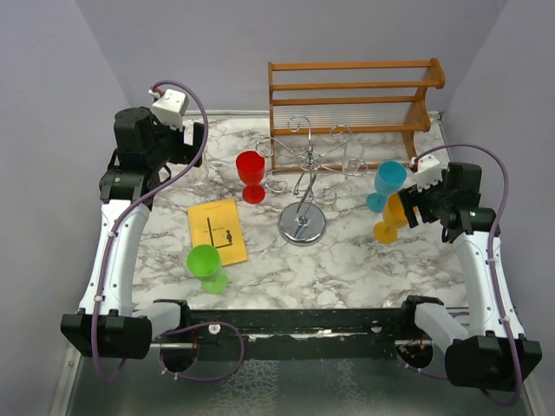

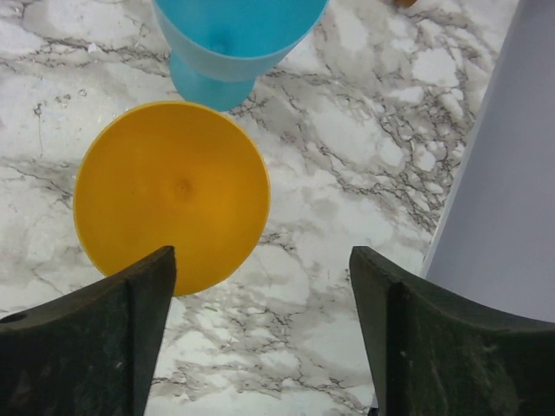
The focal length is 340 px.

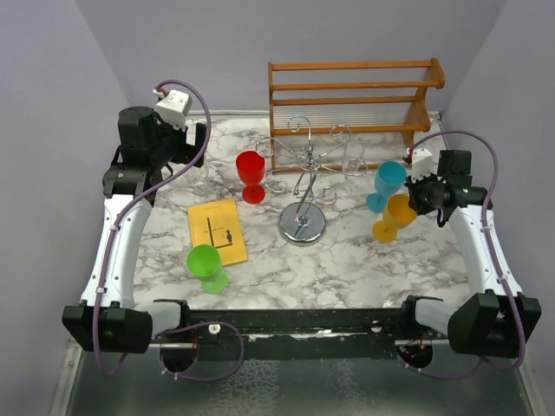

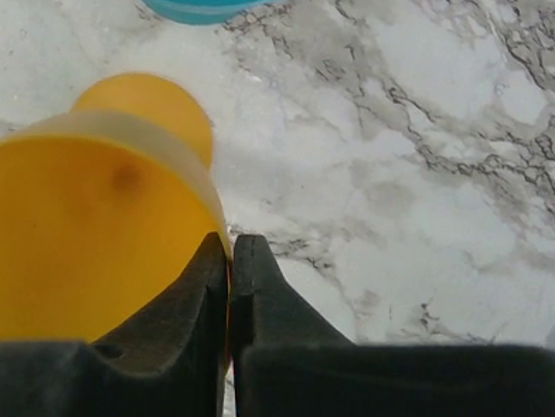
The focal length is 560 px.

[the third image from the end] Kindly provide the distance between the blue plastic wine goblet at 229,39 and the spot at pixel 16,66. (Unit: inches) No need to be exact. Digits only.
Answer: 7
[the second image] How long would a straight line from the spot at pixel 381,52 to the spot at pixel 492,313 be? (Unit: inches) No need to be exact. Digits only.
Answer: 13
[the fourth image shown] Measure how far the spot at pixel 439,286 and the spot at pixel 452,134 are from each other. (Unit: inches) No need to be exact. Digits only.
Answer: 4
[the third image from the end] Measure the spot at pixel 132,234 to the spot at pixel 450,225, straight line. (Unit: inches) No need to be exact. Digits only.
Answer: 14
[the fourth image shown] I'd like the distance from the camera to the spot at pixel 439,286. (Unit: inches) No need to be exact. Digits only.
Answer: 13
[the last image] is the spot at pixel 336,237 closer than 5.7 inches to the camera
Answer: No.
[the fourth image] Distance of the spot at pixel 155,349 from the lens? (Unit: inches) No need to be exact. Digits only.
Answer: 3
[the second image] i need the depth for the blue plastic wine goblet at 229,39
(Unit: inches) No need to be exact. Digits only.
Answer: 10
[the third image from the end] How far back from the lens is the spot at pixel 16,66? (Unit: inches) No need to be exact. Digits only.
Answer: 10
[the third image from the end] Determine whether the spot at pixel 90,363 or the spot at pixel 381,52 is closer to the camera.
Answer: spot at pixel 90,363
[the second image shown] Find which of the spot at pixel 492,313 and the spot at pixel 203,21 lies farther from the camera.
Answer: spot at pixel 203,21
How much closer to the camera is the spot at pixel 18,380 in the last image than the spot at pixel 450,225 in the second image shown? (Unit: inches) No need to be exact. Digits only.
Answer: 14
